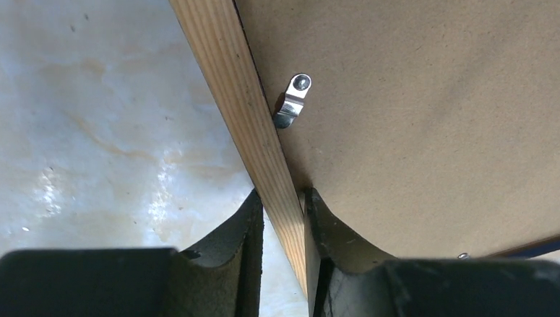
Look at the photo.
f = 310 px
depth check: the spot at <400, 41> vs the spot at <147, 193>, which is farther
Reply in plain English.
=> Depth comparison of the spot at <400, 41> and the spot at <147, 193>: the farther is the spot at <147, 193>.
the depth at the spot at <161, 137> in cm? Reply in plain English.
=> The spot at <161, 137> is at a depth of 12.4 centimeters.
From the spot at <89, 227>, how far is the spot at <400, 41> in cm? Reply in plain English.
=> The actual distance between the spot at <89, 227> and the spot at <400, 41> is close to 15.9 centimeters.
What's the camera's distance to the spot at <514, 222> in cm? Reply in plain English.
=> The spot at <514, 222> is at a depth of 21.1 centimeters.
